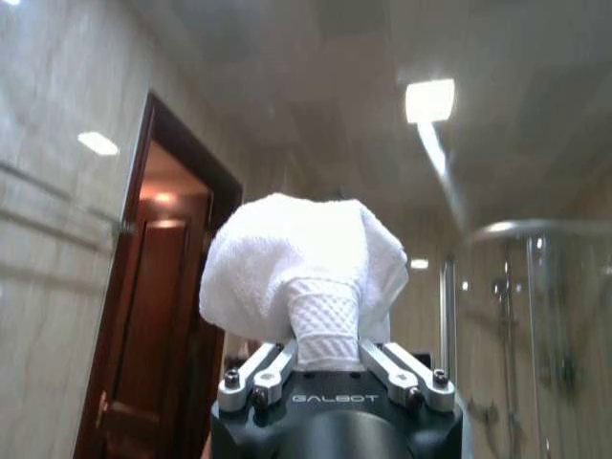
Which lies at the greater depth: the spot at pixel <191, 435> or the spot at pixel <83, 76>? the spot at pixel <191, 435>
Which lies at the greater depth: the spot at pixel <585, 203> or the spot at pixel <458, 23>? the spot at pixel <585, 203>
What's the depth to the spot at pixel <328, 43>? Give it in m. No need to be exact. ~1.4 m
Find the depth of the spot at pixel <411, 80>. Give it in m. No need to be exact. ~1.5 m
